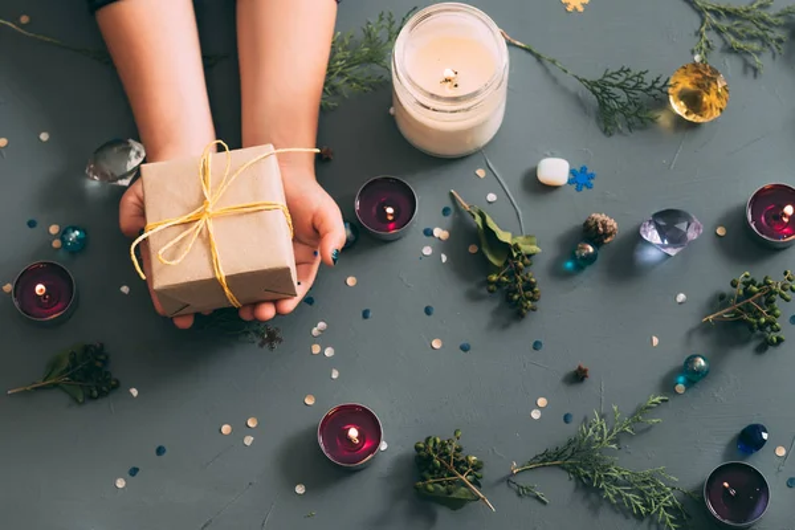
Prompt: What distance separates the yellow twine bow from the camera?
a) 31.6 inches b) 20.3 inches c) 49.2 inches d) 13.1 inches
Response: a) 31.6 inches

Prompt: What distance separates the brown wrapped present from the camera?
a) 14.6 inches b) 3.1 inches c) 31.7 inches d) 6.7 inches
Response: c) 31.7 inches

Prompt: What distance separates the green berry cluster at x=757, y=305 from the camera?
a) 35.0 inches b) 5.4 inches c) 18.8 inches d) 10.1 inches
Response: a) 35.0 inches

Prompt: What distance separates point x=701, y=61 from the camera?
a) 24.3 inches b) 87.5 inches c) 37.2 inches d) 57.1 inches
Response: c) 37.2 inches

